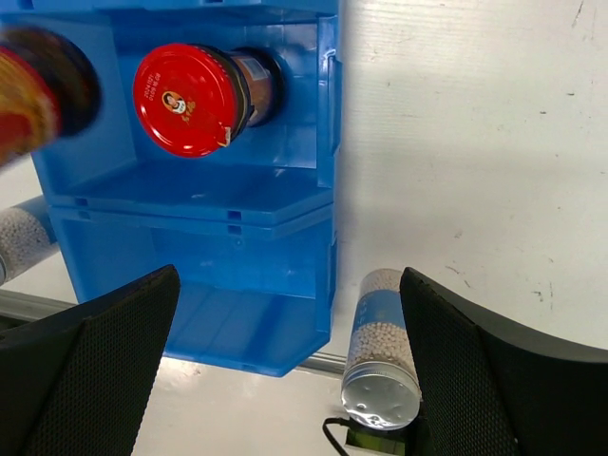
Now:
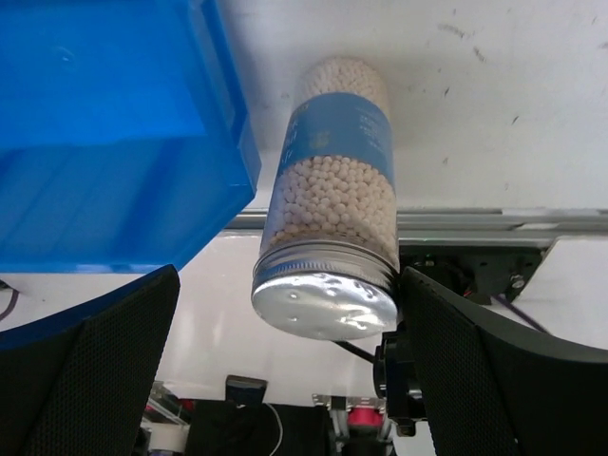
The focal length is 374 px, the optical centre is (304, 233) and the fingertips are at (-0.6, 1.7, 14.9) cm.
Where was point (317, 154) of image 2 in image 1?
[379, 321]
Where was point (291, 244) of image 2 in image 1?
[366, 363]
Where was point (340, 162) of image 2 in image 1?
[391, 327]
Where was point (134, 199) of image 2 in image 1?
[256, 328]
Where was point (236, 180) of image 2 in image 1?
[322, 328]
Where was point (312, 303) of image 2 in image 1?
[373, 395]
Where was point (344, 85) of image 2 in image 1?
[392, 286]
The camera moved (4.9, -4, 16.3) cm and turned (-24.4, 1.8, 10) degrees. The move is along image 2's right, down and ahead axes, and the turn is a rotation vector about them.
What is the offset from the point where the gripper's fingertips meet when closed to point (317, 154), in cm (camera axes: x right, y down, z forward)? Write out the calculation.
Same point in image 1: (379, 321)
Lens distortion: small
Without the rotation = (379, 321) rotated by (24.4, -1.8, -10) degrees = (367, 147)
Parallax in x = 367 − 317 = 50 px
Pixels from centre = 367 − 304 = 63 px
Depth = (focal length × move right − pixels from centre × move ahead) ÷ parallax = (374 × 4.9 − 63 × 16.3) ÷ 50 = (1832.6 − 1026.9) ÷ 50 = 805.7 ÷ 50 = 16.1 cm
Right of the camera = (x − centre x) × depth ÷ focal length = (317 − 304) × 16.1 ÷ 374 = 0.6 cm
Down from the camera = (y − centre y) × depth ÷ focal length = (154 − 233) × 16.1 ÷ 374 = -3.4 cm
From the fingertips = (right, down, depth) − fingertips = (0.6, -3.4, 16.1) − (-0.6, 1.7, 14.9) = (1.2, -5.1, 1.2) cm
Would closing now pinch that exact spot? no
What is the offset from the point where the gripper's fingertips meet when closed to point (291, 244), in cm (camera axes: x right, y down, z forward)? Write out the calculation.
Same point in image 1: (366, 363)
Lens distortion: small
Without the rotation = (366, 363) rotated by (24.4, -1.8, -10) degrees = (358, 188)
Parallax in x = 358 − 291 = 67 px
Pixels from centre = 358 − 304 = 54 px
Depth = (focal length × move right − pixels from centre × move ahead) ÷ parallax = (374 × 4.9 − 54 × 16.3) ÷ 67 = (1832.6 − 880.2) ÷ 67 = 952.4 ÷ 67 = 14.2 cm
Right of the camera = (x − centre x) × depth ÷ focal length = (291 − 304) × 14.2 ÷ 374 = -0.5 cm
Down from the camera = (y − centre y) × depth ÷ focal length = (244 − 233) × 14.2 ÷ 374 = 0.4 cm
From the fingertips = (right, down, depth) − fingertips = (-0.5, 0.4, 14.2) − (-0.6, 1.7, 14.9) = (0.1, -1.3, -0.7) cm
Would closing now pinch that exact spot? maybe
